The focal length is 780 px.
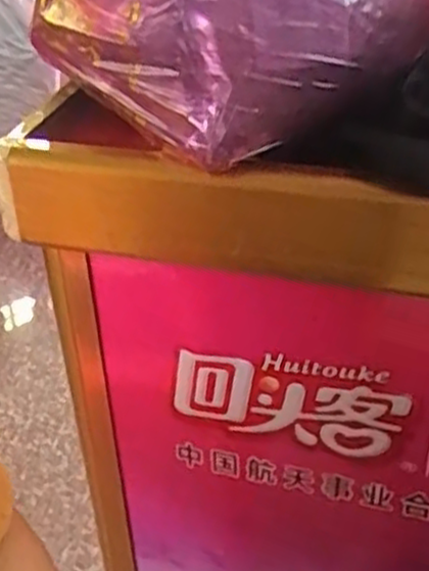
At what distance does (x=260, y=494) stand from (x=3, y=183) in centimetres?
31.9

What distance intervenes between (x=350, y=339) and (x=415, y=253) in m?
0.228

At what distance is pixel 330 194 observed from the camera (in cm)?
42.8

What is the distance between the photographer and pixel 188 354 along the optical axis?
53.7cm

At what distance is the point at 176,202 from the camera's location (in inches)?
17.83

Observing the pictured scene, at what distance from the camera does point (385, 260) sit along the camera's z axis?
0.435 meters

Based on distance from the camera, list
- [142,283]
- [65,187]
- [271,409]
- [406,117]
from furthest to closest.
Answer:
[142,283], [271,409], [65,187], [406,117]

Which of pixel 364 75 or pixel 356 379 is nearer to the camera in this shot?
pixel 364 75

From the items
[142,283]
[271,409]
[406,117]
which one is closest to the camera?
[406,117]

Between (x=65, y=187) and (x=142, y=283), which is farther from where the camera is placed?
(x=142, y=283)

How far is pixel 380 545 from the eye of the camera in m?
0.610

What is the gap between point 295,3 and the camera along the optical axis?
1.265 feet

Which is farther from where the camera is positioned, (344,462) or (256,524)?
(256,524)

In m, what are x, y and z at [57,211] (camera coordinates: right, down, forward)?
(-0.096, -0.045, 0.474)

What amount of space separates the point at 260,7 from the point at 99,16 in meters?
0.094

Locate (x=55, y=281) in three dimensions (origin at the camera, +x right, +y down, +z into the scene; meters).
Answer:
(-0.109, -0.003, 0.532)

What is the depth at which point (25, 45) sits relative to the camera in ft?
5.478

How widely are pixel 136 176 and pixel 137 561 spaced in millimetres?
392

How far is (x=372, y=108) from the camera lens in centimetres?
40.4

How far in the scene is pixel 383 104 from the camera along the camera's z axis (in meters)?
0.399

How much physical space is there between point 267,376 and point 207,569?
9.27 inches

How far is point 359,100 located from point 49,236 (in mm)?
205

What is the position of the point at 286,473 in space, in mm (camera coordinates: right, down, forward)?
(52, 136, 573)
